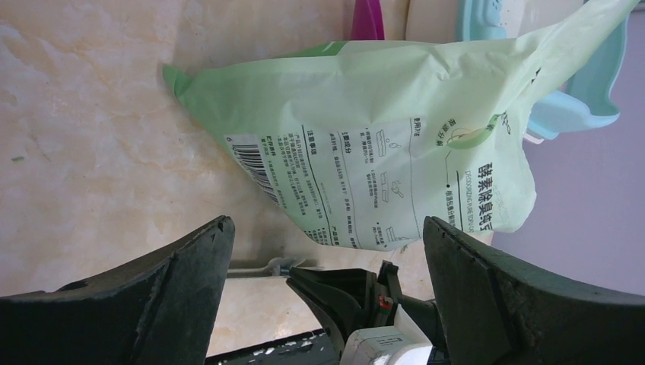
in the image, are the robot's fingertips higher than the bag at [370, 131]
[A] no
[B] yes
A
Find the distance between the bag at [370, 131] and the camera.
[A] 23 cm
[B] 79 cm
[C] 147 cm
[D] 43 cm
A
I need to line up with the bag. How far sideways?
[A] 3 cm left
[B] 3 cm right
B
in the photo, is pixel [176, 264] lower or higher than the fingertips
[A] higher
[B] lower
B
